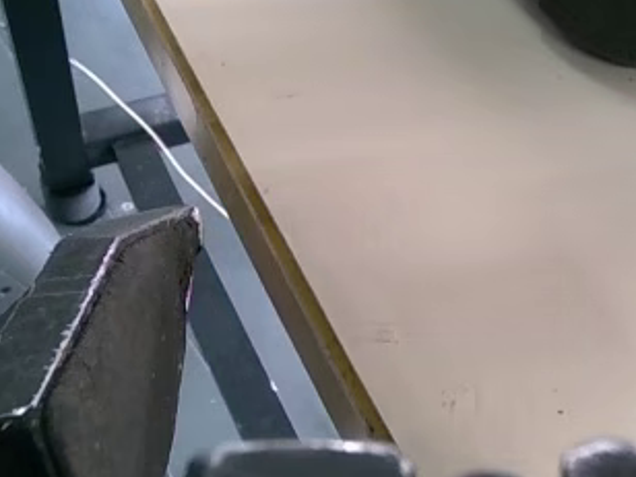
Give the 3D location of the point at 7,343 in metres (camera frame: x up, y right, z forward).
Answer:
(-0.008, -0.025, 0.068)

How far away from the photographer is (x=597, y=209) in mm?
156

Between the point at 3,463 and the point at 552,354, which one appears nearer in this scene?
the point at 3,463

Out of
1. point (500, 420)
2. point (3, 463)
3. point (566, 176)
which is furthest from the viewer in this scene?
point (566, 176)

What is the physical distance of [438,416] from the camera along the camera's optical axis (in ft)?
0.420

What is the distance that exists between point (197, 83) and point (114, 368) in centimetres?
10.3

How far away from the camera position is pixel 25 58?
0.777 meters

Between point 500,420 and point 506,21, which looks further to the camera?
point 506,21

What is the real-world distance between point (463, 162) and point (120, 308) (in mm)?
99

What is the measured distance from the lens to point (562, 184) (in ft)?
0.522

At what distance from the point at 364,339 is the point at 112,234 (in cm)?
5.9

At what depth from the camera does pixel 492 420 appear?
12.8cm

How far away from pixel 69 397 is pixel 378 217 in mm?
93

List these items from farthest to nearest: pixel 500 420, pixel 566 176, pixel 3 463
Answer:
1. pixel 566 176
2. pixel 500 420
3. pixel 3 463

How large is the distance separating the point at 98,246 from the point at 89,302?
0.011m

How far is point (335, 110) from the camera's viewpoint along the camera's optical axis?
0.544 feet

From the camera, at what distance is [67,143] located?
0.897m

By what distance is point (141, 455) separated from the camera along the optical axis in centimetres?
7.8

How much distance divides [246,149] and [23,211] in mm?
306

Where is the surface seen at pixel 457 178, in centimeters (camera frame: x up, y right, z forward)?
(1.2, 2.7, 15.8)

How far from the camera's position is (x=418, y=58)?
177mm

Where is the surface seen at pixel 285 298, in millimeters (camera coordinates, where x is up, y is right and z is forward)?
(-11, -5, 146)
